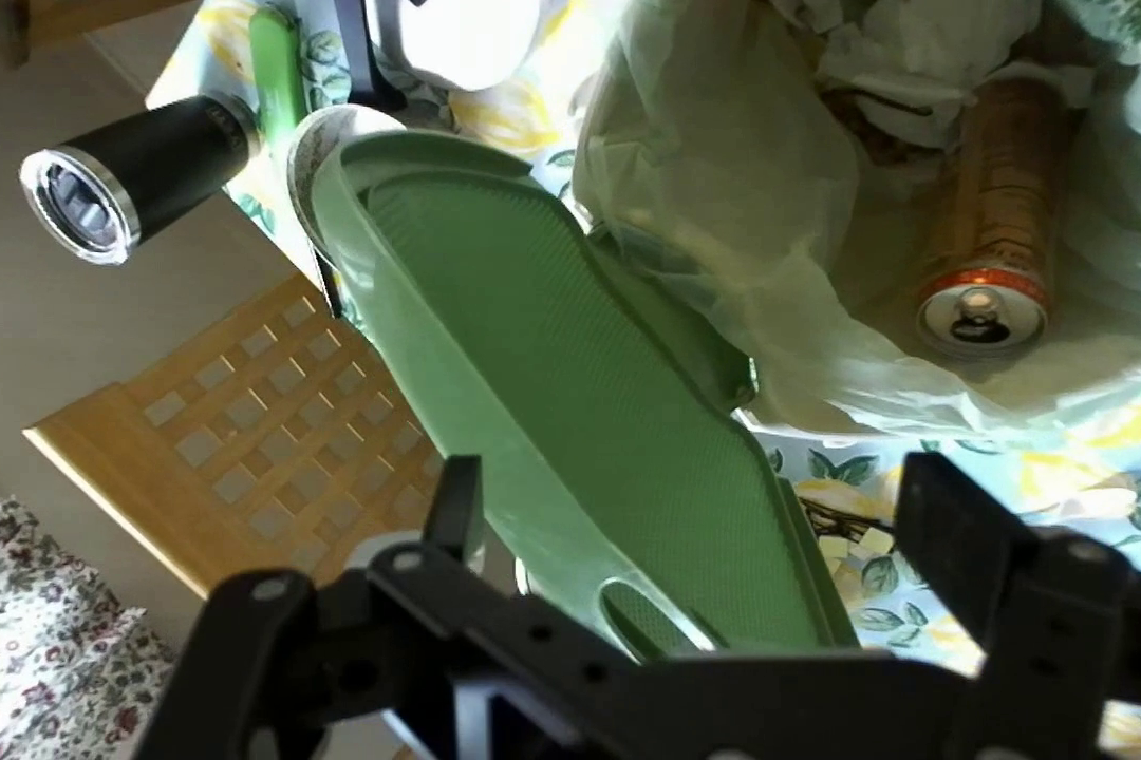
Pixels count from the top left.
- Check the length of the dark cup at (143,173). [cm]
- 17.4 cm.
- Edge to edge, how wide is the dark cup at (143,173)? [cm]
- 9.3 cm.
- How far does the camera sit from the lid at (565,368)? [cm]
- 27.9 cm.
- Ranking the can at (992,222) and the dark cup at (143,173) by distance from the camera, which comes out farther?
- The dark cup.
